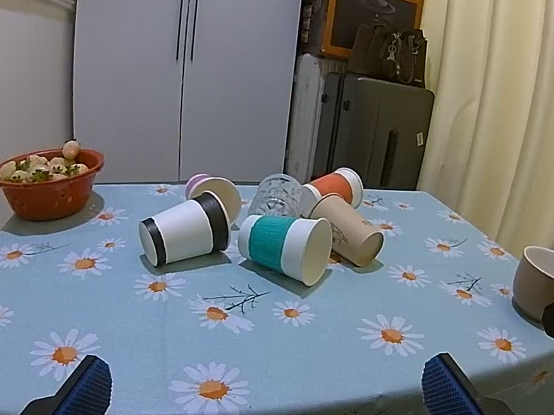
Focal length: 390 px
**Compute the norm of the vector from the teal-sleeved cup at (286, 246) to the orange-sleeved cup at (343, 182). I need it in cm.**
Close to 23.1 cm.

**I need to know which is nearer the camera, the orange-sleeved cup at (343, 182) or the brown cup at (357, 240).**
The brown cup, by the look of it.

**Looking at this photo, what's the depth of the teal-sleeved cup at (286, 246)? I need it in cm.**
It's roughly 40.9 cm from the lens.

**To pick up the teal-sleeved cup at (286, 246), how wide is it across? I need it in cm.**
My estimate is 6.1 cm.

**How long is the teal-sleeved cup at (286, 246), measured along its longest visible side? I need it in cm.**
Around 10.4 cm long.

